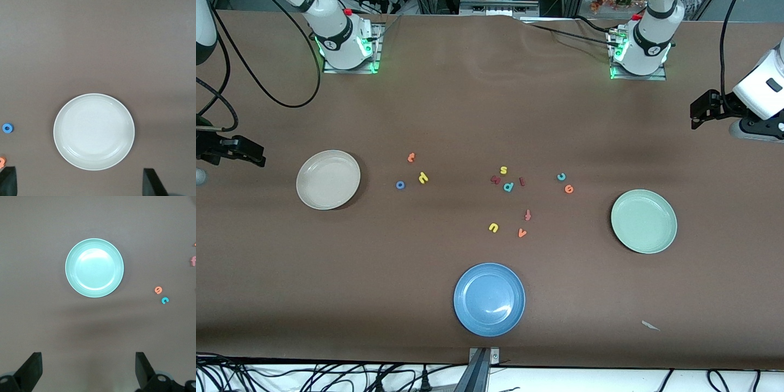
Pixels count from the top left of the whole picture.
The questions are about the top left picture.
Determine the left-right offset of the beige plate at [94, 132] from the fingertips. 12 mm right
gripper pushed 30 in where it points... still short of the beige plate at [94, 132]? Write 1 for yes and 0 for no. 0
